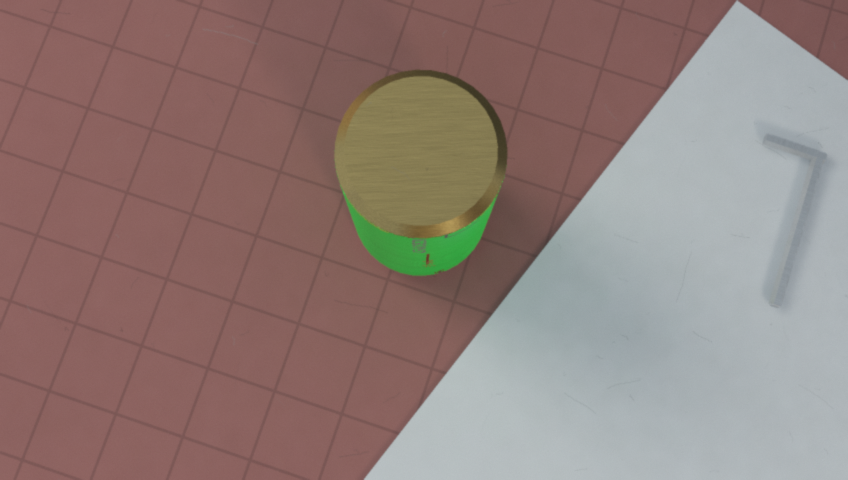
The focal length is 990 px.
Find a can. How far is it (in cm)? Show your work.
Position in the image: (420, 169)
Endpoints: (336, 138), (494, 200)
Apparent size = sqrt((494 - 336)^2 + (200 - 138)^2) = 170 px
Physical size: about 6.4 cm
Depth = focal length * physical size / apparent size = 990 * 6.4 / 170 = 37.3 cm
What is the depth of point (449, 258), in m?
0.443
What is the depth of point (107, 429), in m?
0.475
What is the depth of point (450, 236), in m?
0.380
